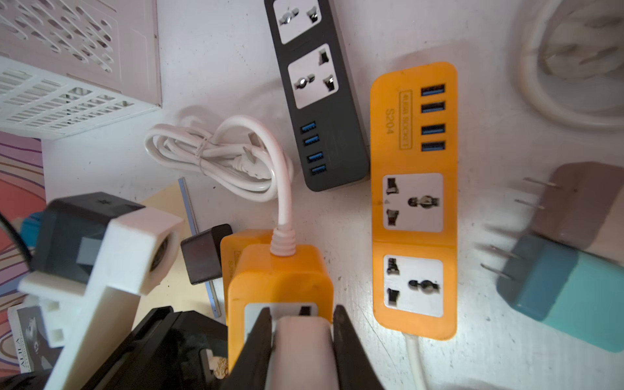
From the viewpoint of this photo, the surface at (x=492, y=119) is 15.1 centimeters away.
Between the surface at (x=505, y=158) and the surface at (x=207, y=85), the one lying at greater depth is the surface at (x=207, y=85).
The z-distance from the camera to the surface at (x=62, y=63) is 18.9 centimeters.
